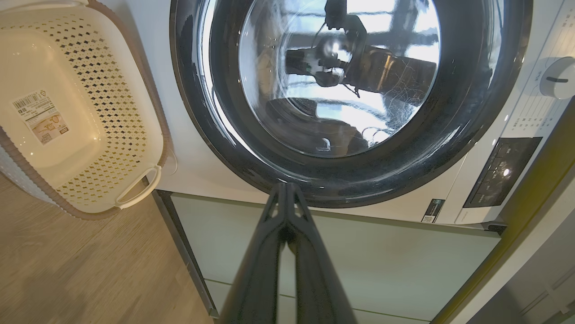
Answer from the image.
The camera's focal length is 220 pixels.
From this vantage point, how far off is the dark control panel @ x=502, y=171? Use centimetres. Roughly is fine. 37 centimetres.
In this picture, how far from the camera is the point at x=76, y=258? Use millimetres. 430 millimetres.
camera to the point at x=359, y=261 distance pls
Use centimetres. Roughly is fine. 56 centimetres.
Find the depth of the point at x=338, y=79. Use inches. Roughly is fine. 14 inches.
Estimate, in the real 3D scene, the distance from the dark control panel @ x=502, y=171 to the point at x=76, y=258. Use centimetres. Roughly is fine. 83 centimetres.
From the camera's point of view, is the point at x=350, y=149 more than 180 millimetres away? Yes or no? Yes.
